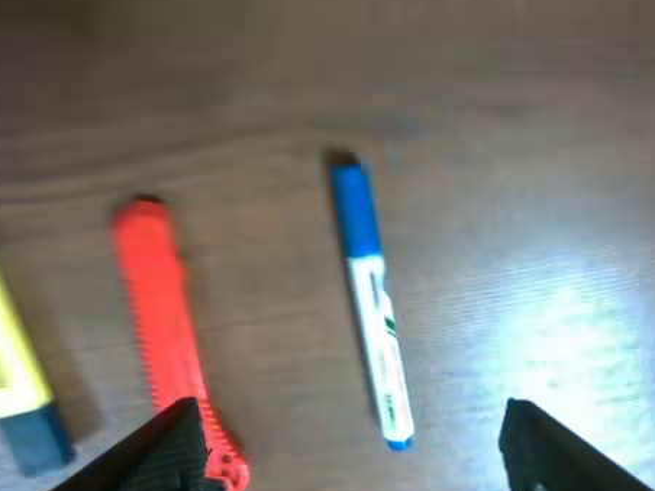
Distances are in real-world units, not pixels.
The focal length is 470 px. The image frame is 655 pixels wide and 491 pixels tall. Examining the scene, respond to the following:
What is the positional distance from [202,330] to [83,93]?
4.49 inches

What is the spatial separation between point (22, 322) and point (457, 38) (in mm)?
232

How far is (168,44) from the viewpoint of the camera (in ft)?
0.637

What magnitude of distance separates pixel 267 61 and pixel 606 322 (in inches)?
7.79

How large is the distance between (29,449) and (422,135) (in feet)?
0.757

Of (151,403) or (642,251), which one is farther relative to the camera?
(151,403)

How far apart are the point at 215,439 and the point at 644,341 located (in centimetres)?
21.5

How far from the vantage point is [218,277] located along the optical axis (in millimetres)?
218

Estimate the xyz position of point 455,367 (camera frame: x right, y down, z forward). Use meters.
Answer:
(0.063, 0.060, 0.227)

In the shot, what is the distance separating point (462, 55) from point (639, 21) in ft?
0.246

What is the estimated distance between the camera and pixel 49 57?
19.6cm

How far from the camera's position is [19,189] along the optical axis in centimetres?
21.0

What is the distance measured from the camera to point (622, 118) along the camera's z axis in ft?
0.643

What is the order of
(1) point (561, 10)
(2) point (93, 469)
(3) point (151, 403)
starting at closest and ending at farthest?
(2) point (93, 469) < (1) point (561, 10) < (3) point (151, 403)

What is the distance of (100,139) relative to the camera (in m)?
0.204

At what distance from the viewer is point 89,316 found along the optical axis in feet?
0.737

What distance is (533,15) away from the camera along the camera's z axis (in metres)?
0.187

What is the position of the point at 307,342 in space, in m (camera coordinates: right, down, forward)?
(-0.009, 0.046, 0.225)

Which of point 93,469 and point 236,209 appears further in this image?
point 236,209

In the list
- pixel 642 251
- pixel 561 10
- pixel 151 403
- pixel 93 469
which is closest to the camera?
pixel 93 469

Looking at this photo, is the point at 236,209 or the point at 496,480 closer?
the point at 236,209

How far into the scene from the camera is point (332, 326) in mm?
223

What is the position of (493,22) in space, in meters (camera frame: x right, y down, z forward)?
(0.068, -0.091, 0.188)
